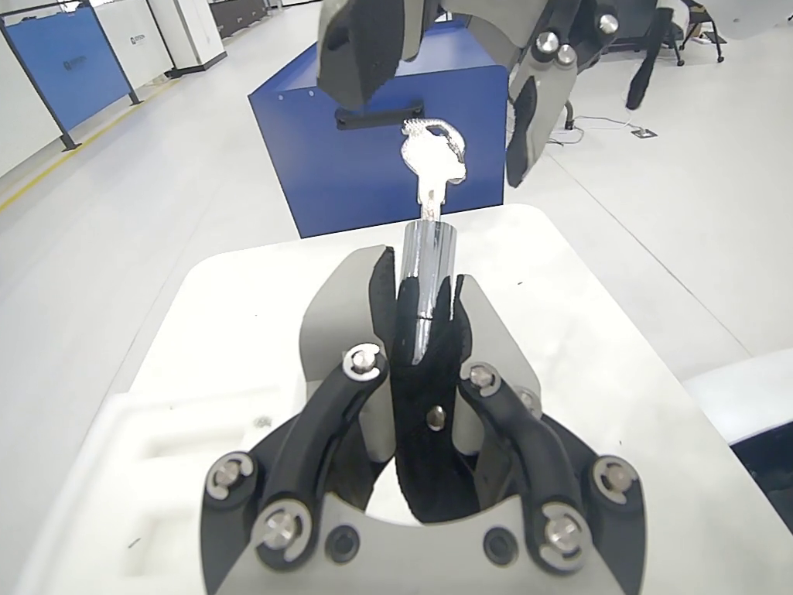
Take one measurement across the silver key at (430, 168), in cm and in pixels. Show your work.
Physical span ≈ 2.1 cm
Endpoints: (412, 170), (465, 167)
Span in the image = √((465 - 412)² + (170 - 167)²) = 53 px
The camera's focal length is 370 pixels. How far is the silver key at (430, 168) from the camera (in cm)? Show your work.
Depth = focal length · physical span / span in the image = 370 · 2.1 / 53 = 14.7 cm
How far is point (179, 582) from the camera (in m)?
0.248
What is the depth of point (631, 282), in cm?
136.5
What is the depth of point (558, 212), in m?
1.762
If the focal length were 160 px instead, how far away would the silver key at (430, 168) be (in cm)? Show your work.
Depth = focal length · physical span / span in the image = 160 · 2.1 / 53 = 6.3 cm
